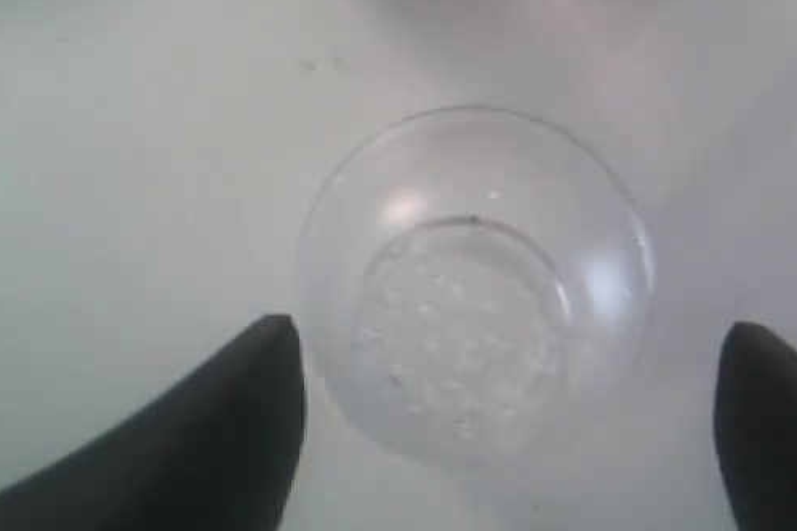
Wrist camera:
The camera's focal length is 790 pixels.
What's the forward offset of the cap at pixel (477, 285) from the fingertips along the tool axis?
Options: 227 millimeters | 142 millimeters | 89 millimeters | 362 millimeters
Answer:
89 millimeters
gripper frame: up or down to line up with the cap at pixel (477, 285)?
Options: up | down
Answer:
down
